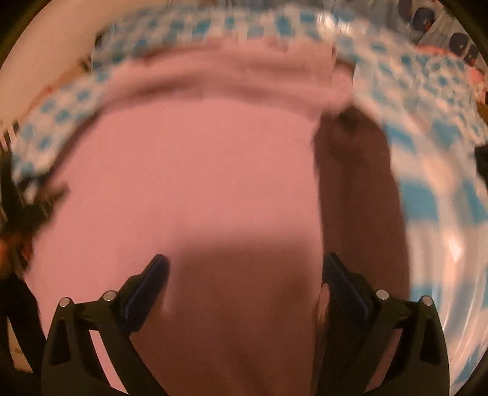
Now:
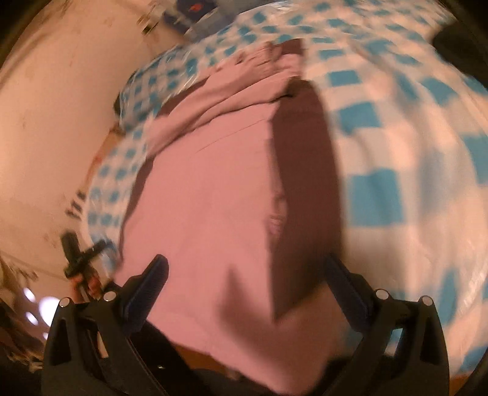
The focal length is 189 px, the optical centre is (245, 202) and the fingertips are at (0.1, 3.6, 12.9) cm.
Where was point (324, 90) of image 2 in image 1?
[385, 135]
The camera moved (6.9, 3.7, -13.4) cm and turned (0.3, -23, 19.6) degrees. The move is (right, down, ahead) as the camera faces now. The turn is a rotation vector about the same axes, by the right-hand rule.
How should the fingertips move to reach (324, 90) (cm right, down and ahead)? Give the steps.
In image 1: (385, 135)
Lens distortion: too large to triangulate
Depth ≈ 23.3 cm
Right of the camera ≈ 12.0 cm
Down from the camera ≈ -17.4 cm
Offset = (right, down, depth) - fingertips = (12.0, -17.4, 23.3) - (0.1, 3.6, 12.9) = (11.9, -21.0, 10.4) cm
Between the fingers? no
